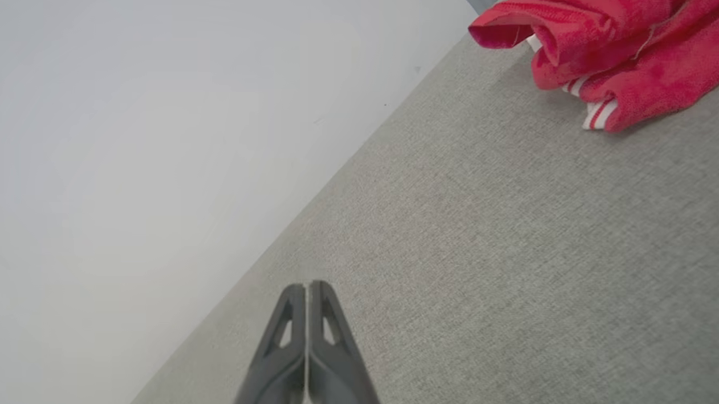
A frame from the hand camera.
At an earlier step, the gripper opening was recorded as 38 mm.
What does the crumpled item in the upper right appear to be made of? Soft, plush fabric
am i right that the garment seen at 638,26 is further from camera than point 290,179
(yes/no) no
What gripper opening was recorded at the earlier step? The recorded gripper opening was 38 mm.
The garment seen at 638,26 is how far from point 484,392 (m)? Somewhere around 0.178 m.
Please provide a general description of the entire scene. A gripper with two dark fingers is positioned above a plain grey textured surface that borders a pale, whitish area along a diagonal edge. A crumpled red fabric item with white striped trim lies near the upper right corner. The rest of the surface is empty.
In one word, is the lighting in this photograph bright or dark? Bright
